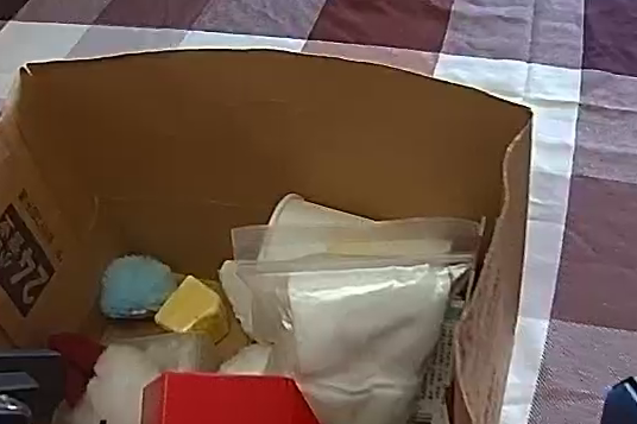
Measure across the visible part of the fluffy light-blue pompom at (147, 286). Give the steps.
Real size ≈ 4.3 cm
Edges: (100, 286), (176, 286)
Apparent size = 176 - 100 = 76 px
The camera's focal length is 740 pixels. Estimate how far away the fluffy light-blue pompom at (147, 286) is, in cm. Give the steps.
Depth = focal length · real size / apparent size = 740 · 4.3 / 76 = 41.9 cm
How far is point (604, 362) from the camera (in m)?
0.349
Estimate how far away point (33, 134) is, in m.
0.333
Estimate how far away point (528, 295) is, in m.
0.387
